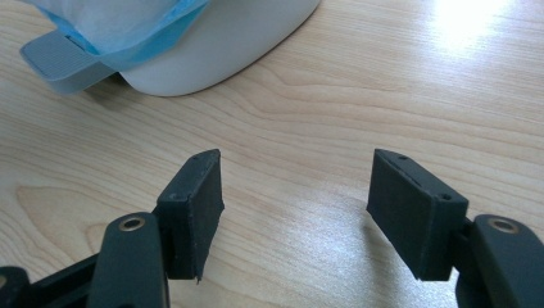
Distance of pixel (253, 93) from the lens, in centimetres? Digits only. 16.6
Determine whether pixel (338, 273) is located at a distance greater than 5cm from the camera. yes
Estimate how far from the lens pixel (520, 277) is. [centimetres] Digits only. 5.0
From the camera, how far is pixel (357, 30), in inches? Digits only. 7.4
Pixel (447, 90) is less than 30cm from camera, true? yes
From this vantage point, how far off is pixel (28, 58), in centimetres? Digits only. 16.8
